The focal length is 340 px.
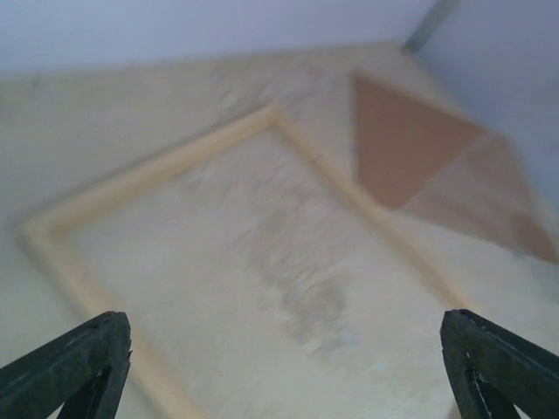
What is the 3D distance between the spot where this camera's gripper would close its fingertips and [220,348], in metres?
0.238

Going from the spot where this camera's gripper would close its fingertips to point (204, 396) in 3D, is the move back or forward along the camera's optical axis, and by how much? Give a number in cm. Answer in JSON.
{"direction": "forward", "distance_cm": 18.8}

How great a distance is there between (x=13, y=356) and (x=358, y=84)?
0.612 metres

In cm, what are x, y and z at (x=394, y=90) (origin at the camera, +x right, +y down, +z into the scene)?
(22.2, -23.5, 66.4)

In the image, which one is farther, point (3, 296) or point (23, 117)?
point (23, 117)

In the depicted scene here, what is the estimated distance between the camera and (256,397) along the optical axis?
0.298m

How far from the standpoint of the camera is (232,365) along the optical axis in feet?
0.998

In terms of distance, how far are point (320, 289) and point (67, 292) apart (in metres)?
0.242

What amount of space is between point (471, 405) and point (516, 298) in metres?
0.513

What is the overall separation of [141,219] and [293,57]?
0.408 metres

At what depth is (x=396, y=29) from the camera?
0.762 meters

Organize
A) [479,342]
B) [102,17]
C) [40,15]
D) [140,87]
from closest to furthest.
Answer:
[479,342], [40,15], [102,17], [140,87]

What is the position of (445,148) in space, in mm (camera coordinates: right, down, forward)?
(305, -114, 626)

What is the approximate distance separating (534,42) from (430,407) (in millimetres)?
708

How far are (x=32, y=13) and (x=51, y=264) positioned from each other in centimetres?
25.1

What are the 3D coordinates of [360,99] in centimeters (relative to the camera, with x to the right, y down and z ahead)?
(14.0, -19.5, 60.1)

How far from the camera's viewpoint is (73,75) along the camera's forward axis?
1.308 feet

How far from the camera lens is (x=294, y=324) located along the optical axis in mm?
346

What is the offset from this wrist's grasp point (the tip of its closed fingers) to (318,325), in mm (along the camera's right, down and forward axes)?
(38, 86, 260)

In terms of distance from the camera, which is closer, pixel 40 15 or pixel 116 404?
pixel 116 404

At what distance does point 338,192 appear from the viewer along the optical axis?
0.464 m

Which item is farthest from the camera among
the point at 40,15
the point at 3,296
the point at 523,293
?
the point at 523,293

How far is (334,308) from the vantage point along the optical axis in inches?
14.64

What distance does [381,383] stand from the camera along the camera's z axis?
1.141ft

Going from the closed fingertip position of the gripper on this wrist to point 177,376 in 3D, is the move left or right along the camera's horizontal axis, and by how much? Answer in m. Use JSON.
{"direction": "left", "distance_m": 0.088}

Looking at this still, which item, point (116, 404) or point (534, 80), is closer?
point (116, 404)

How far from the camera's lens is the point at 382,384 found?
0.347m
